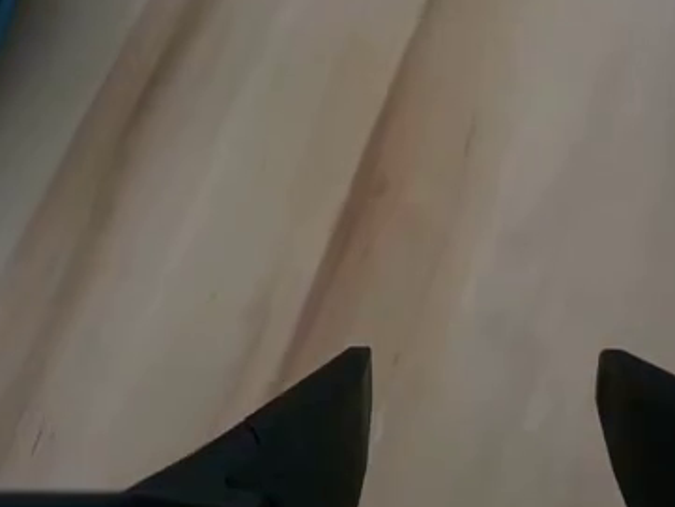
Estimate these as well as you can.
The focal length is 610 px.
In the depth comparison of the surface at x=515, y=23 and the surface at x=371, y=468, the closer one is the surface at x=371, y=468.
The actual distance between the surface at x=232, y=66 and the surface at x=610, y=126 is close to 13.2 cm.
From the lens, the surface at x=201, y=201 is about 20.6 cm away.
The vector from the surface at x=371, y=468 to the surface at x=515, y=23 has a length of 15.9 cm.
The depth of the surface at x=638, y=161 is 19.2 cm.
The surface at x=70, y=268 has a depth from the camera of 20.4 cm.
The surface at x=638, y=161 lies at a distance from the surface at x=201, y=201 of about 14.6 cm.
